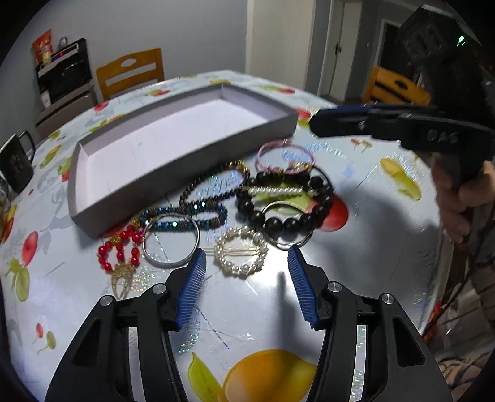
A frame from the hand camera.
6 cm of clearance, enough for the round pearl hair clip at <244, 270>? yep
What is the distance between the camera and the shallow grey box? I'd say 13 cm.
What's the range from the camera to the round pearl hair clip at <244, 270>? Close to 13 cm.
